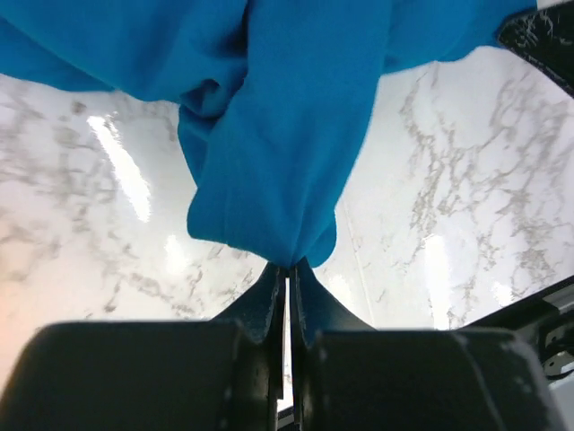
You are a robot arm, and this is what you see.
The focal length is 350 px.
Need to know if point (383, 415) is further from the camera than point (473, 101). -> no
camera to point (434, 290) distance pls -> Roughly 308 millimetres.
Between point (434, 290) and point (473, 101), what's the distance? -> Approximately 158 millimetres.
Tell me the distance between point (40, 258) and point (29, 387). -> Approximately 219 millimetres.
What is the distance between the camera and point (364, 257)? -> About 273 millimetres from the camera.
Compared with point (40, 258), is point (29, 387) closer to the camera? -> yes
